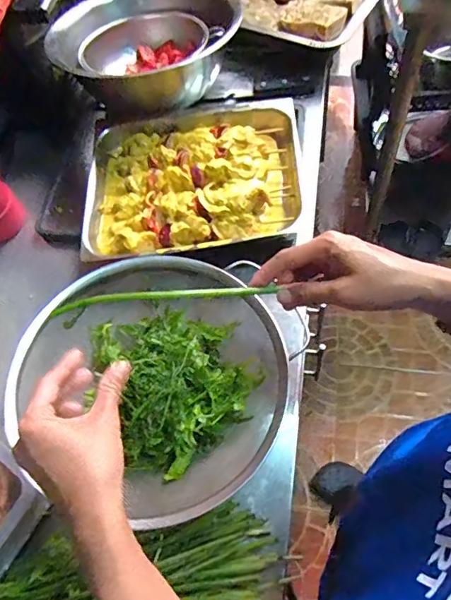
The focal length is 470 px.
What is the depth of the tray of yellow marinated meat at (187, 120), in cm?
62.0
